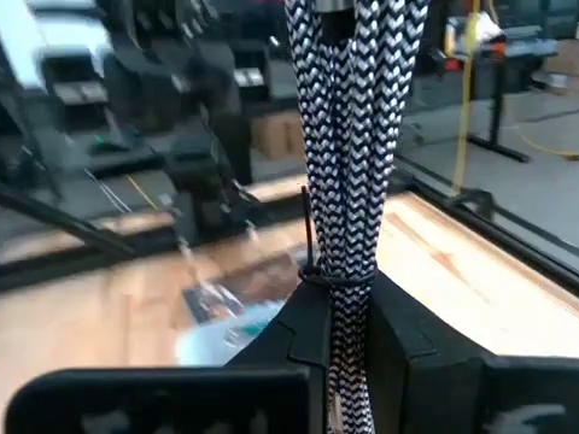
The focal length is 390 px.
Query: From where the camera sits, does the card @ (x=230, y=301) lie nearer than point (x=291, y=205)?
[A] No
[B] Yes
Result: B
Query: Could you estimate how far point (x=392, y=119) is from the camera?
[A] 7.2 centimeters
[B] 10.8 centimeters
Result: A
Query: Which of the two, point (x=478, y=234) or point (x=438, y=112), is further from the camera?
[A] point (x=478, y=234)
[B] point (x=438, y=112)
Result: B
Query: Camera-to-point (x=510, y=244) range?
[A] 53.1 centimeters
[B] 37.6 centimeters
Result: A
Query: Point (x=281, y=265): less than 20 centimeters from camera?
[A] No
[B] Yes
Result: A
